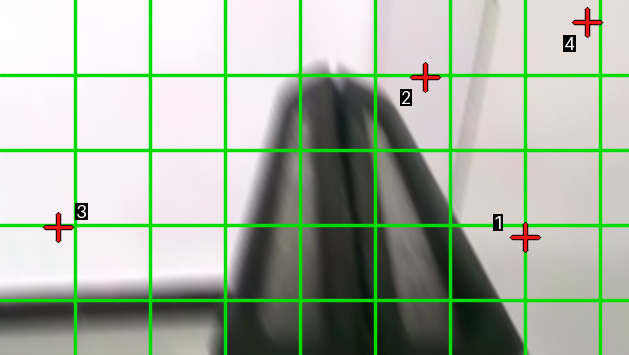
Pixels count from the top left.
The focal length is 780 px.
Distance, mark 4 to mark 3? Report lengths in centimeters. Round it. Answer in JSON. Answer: {"value_cm": 74}
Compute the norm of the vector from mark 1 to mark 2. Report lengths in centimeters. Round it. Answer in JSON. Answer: {"value_cm": 17}
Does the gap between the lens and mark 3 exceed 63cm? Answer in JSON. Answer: {"value": true}
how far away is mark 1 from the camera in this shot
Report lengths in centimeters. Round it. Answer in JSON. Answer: {"value_cm": 69}
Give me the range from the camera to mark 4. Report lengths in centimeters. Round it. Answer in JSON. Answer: {"value_cm": 53}
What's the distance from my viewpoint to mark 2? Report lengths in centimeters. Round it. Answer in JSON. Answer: {"value_cm": 67}
